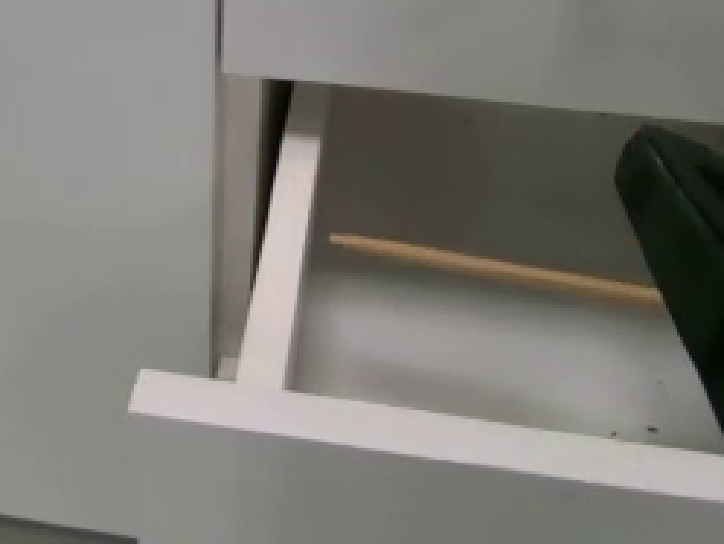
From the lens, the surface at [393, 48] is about 40.2 cm away.
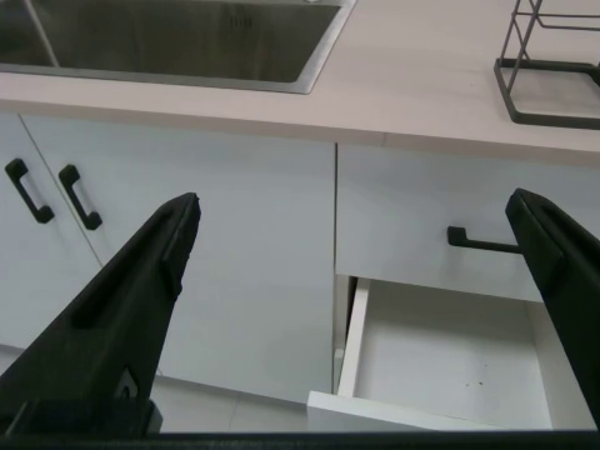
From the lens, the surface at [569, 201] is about 40.1 cm away.
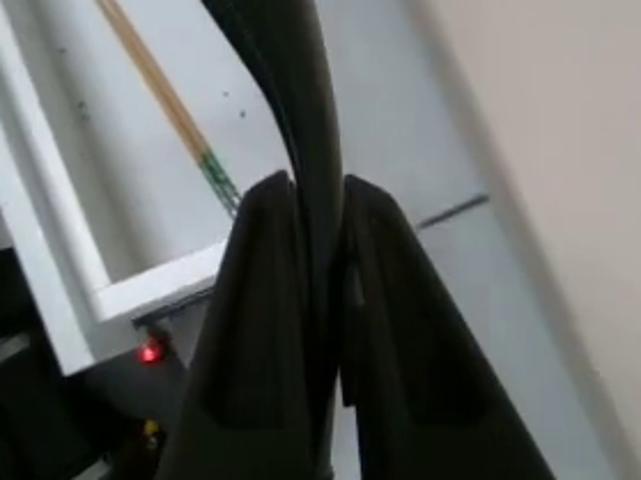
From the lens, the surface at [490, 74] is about 16.4 cm away.
